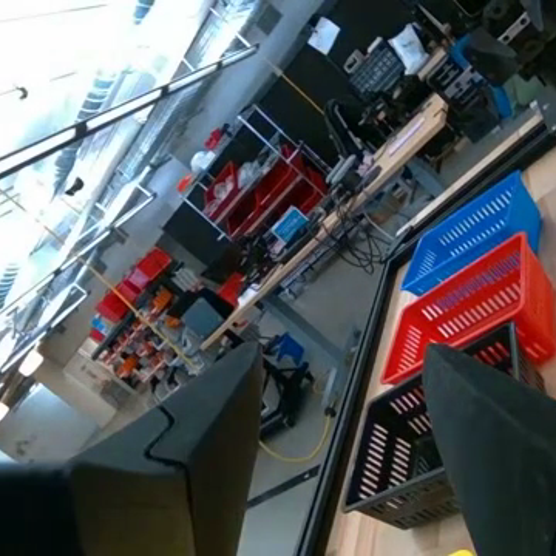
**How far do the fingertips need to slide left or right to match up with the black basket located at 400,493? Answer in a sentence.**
The off-center distance of the black basket located at 400,493 from the gripper centerline is 56 millimeters to the right.

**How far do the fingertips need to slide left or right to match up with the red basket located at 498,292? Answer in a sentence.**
The off-center distance of the red basket located at 498,292 from the gripper centerline is 172 millimeters to the right.

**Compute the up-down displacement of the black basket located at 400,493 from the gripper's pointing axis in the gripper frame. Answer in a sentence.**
Looking through the wrist camera, the vertical separation between the gripper's forward line and the black basket located at 400,493 is 190 millimeters down.

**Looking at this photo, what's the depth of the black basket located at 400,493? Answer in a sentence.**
Along the camera's viewing axis, the black basket located at 400,493 is 332 millimeters out.

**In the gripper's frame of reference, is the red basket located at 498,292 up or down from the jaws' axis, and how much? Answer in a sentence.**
The TCP, moving up or down in the gripper's frame to center on the red basket located at 498,292, needs to go 112 millimeters down.

